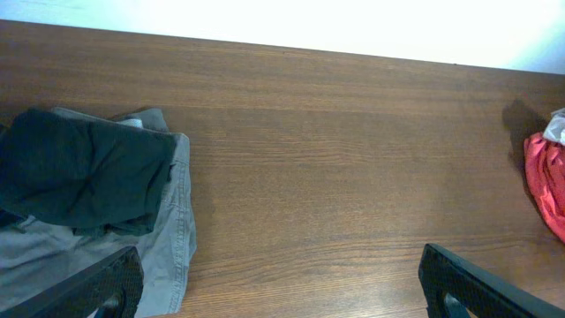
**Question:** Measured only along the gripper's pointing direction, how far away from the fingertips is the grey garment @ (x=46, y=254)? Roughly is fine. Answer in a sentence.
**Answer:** To be level with the grey garment @ (x=46, y=254), the gripper must still advance 16 cm.

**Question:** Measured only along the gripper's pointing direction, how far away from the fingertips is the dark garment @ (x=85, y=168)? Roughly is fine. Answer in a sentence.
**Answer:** To be level with the dark garment @ (x=85, y=168), the gripper must still advance 20 cm.

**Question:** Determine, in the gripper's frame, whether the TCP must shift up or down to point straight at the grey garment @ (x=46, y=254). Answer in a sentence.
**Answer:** In gripper coordinates, the vertical direction toward the grey garment @ (x=46, y=254) is down.

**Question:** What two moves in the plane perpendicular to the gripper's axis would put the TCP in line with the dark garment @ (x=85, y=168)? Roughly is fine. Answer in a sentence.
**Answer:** To center the dark garment @ (x=85, y=168) on the tool axis, the gripper moves 22 cm to the left and 7 cm down.

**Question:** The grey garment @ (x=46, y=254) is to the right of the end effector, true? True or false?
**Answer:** false

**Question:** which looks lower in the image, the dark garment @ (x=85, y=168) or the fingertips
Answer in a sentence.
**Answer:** The fingertips are lower in the image.

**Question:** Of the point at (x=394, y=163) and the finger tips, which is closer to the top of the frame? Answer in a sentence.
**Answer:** The point at (x=394, y=163) is nearer the top of the frame than the finger tips.

